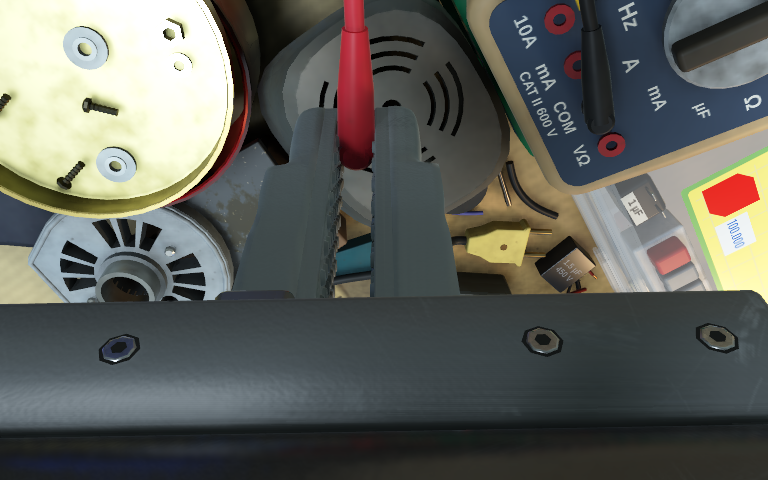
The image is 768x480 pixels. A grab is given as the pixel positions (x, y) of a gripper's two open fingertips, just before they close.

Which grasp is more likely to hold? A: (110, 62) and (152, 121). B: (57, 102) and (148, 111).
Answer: B

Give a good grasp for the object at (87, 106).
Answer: [[99, 73], [107, 132]]

